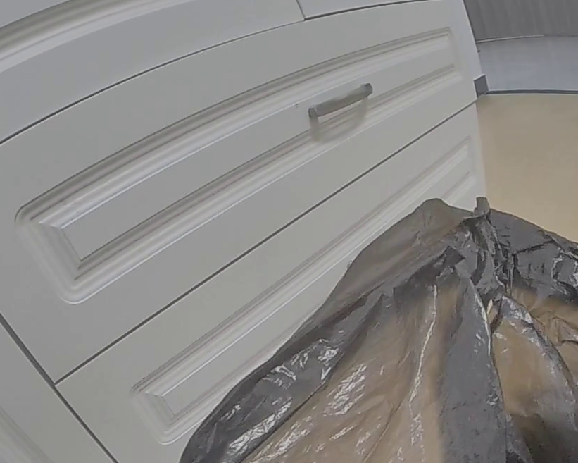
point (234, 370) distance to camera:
36 centimeters
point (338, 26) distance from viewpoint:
42 centimeters
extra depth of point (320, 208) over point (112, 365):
15 centimeters
